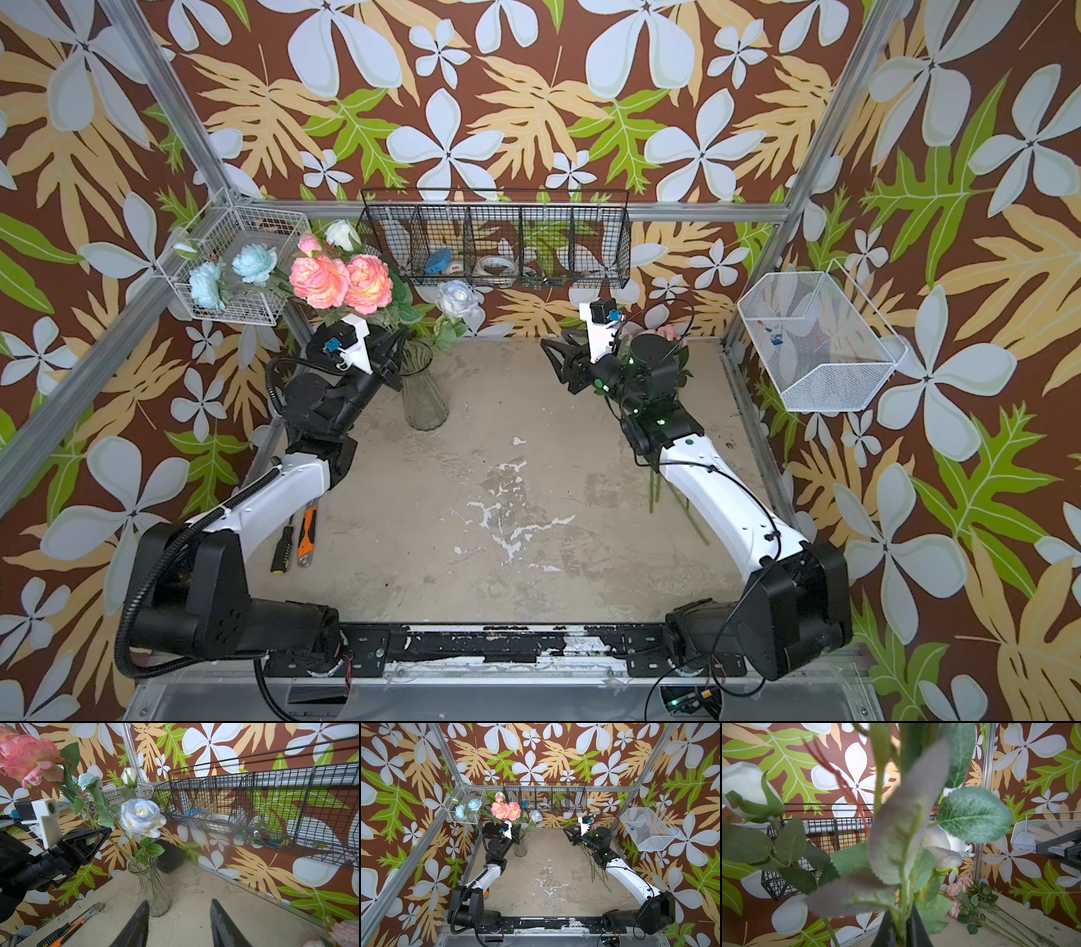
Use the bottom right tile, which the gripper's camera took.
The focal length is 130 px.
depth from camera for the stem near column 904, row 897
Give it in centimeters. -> 6.9 cm or so.
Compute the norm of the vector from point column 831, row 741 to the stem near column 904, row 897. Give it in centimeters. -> Best guess: 42.4 cm.
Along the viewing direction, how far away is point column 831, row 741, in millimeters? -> It's roughly 339 mm from the lens.
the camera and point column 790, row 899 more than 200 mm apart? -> yep
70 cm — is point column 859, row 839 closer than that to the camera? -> yep
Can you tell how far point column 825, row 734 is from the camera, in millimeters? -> Approximately 330 mm.
